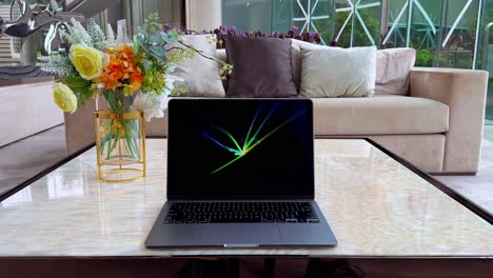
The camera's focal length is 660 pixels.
Q: How wide is the laptop at 240,175 from the gripper's point of view? Round it. Tell me briefly.
A: Probably around 1 ft.
Q: Sanity check: how long is the laptop keyboard really? Round it. Tell me briefly.
A: About 1 ft, I think.
